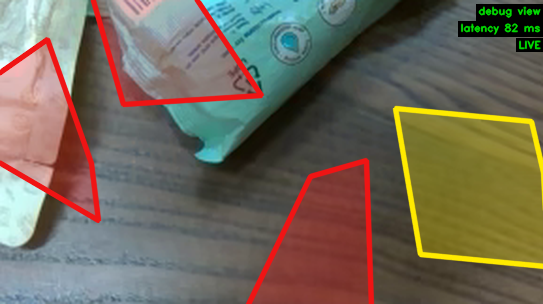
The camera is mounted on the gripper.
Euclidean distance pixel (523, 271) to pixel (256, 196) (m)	0.10
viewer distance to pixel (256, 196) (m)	0.21
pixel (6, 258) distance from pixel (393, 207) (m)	0.13
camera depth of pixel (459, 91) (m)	0.22
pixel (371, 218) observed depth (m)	0.21
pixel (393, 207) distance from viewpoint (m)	0.21
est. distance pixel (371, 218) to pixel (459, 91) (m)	0.06
